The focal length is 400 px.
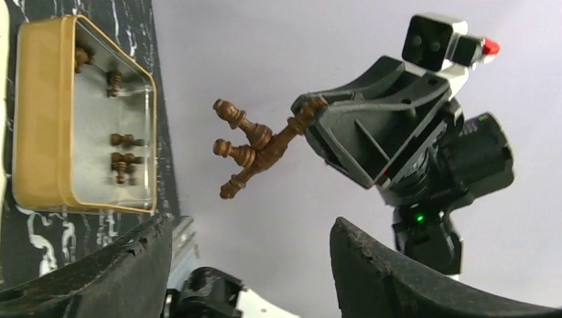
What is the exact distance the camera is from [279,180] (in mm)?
753

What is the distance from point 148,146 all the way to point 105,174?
2.59 inches

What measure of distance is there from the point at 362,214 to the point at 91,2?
55.8 cm

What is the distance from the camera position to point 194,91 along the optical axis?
0.729m

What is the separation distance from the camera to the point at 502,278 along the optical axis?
756 mm

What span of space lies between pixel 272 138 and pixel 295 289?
608mm

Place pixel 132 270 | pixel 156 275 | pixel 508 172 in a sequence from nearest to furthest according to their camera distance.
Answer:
pixel 132 270 < pixel 156 275 < pixel 508 172

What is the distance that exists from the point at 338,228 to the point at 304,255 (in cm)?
67.4

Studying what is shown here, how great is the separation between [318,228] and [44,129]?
21.24 inches

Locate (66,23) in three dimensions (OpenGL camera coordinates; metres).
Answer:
(-0.195, 0.123, -0.351)

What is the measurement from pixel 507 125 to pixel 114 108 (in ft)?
2.055

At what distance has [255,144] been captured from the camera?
0.270 metres

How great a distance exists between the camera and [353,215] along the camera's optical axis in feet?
2.475

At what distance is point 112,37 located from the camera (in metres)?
0.534

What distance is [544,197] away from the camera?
714 mm

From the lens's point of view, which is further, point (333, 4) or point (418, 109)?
point (333, 4)

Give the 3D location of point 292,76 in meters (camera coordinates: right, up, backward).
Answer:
(0.019, 0.146, -0.712)

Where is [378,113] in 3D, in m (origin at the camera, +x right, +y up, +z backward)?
(0.069, 0.032, -0.289)

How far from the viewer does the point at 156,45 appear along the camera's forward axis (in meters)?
0.686

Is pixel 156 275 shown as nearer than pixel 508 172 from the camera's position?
Yes

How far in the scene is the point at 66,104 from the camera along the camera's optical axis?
0.337 meters

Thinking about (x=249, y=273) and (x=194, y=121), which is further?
(x=249, y=273)

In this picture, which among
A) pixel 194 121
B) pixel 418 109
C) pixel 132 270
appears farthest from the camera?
pixel 194 121
